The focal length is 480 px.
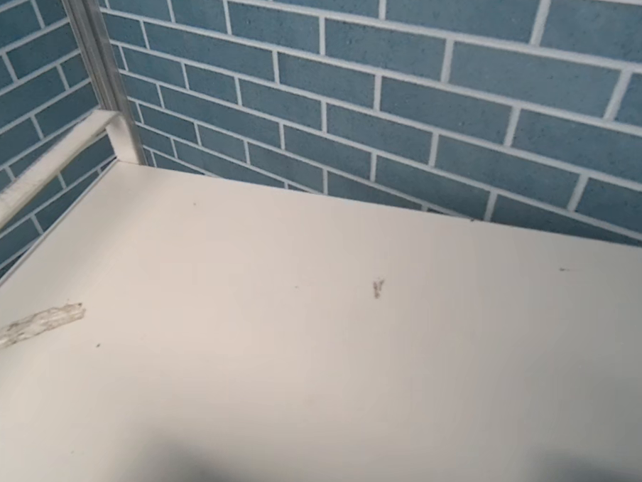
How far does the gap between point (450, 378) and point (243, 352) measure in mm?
60

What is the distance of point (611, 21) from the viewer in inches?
13.91

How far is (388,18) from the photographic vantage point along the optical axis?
1.427ft

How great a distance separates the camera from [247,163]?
2.135ft

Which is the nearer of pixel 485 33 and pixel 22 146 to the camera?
pixel 485 33

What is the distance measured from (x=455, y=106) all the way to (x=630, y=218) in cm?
16.1

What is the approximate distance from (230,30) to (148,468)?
1.642 ft

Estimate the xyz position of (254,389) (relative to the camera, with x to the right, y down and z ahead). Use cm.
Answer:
(-2.0, 4.1, 13.8)

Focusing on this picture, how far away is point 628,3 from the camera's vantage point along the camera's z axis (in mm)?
342

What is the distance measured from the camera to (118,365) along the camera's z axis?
143 millimetres

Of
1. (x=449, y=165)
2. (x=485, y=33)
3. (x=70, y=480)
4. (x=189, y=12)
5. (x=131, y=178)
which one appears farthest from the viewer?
(x=189, y=12)

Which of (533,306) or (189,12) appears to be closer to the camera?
(533,306)

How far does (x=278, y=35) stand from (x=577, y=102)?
28.2 cm

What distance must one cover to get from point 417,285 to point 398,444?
5.1cm

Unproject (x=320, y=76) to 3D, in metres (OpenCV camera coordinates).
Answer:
(-0.003, -0.159, 0.506)

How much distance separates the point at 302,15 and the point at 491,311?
400mm

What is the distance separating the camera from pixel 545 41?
0.381 m

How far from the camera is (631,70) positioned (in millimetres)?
363

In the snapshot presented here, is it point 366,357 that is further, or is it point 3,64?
point 3,64

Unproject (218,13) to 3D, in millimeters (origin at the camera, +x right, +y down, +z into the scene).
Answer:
(-117, -238, 531)

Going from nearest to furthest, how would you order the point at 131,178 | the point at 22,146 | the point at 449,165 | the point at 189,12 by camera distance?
the point at 131,178, the point at 449,165, the point at 189,12, the point at 22,146

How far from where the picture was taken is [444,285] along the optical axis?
0.163 m

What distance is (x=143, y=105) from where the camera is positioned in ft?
2.328
